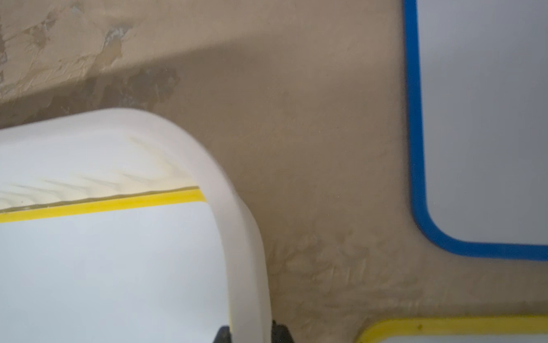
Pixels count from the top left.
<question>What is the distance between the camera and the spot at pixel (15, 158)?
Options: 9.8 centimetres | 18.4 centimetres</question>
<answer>9.8 centimetres</answer>
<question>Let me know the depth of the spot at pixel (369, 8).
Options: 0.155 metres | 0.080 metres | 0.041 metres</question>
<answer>0.155 metres</answer>
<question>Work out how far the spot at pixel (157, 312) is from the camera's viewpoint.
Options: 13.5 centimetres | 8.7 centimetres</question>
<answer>13.5 centimetres</answer>
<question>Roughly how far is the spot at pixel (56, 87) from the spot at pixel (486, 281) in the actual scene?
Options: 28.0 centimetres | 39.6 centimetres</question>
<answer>28.0 centimetres</answer>
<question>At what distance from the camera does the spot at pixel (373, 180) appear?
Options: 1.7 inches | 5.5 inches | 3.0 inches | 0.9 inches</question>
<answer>5.5 inches</answer>
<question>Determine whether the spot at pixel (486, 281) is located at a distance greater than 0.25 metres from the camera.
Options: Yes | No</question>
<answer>No</answer>
